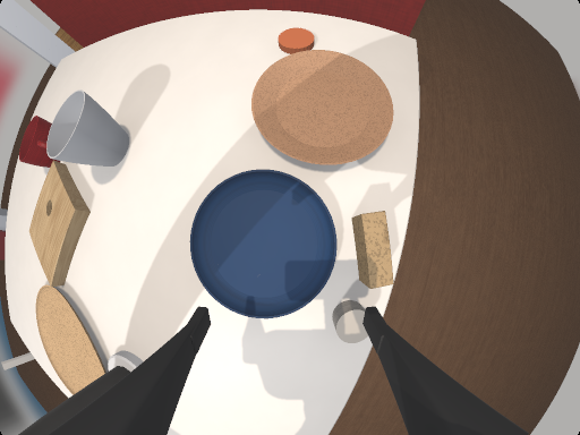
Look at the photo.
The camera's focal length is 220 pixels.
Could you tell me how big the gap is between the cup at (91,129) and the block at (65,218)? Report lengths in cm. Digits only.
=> 6.5
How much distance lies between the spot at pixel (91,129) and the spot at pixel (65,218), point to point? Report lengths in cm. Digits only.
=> 15.6
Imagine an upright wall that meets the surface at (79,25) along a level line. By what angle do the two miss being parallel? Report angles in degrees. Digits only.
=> 0
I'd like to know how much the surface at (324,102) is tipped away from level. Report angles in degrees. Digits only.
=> 0
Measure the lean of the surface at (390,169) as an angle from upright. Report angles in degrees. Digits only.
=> 90
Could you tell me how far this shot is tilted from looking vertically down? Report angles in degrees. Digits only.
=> 6
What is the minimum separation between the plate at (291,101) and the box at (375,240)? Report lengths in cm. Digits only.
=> 5.0
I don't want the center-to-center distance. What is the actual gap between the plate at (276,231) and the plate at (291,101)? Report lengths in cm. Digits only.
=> 1.6
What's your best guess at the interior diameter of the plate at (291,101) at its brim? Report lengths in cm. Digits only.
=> 14.9
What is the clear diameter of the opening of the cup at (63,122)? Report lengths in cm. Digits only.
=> 8.1
